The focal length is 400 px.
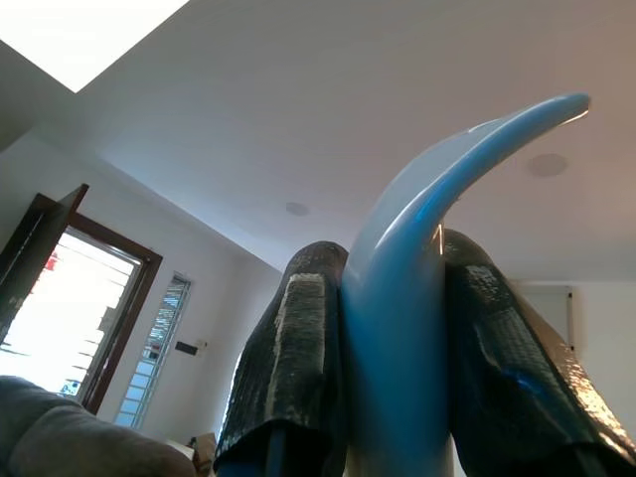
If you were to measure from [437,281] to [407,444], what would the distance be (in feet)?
0.091

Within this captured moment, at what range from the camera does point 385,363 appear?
66 millimetres

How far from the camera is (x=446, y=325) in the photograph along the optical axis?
0.069m

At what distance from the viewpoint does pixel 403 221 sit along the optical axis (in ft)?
0.220

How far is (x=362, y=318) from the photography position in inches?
2.63

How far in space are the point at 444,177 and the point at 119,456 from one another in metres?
0.969

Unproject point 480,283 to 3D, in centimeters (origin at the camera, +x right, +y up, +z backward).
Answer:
(2.8, -0.9, -7.0)

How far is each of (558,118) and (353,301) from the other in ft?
0.160

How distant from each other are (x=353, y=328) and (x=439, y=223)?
24 millimetres

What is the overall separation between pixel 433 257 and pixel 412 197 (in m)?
0.011

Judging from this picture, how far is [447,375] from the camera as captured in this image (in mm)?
67

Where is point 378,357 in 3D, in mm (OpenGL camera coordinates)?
(10, -20, -66)

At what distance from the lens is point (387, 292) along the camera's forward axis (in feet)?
0.214

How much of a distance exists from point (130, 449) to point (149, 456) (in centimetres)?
4.4

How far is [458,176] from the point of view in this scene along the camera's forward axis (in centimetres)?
6.7

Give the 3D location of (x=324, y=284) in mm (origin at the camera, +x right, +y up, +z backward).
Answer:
(1, -10, -75)

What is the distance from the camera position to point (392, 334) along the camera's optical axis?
66 millimetres

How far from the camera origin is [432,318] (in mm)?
67
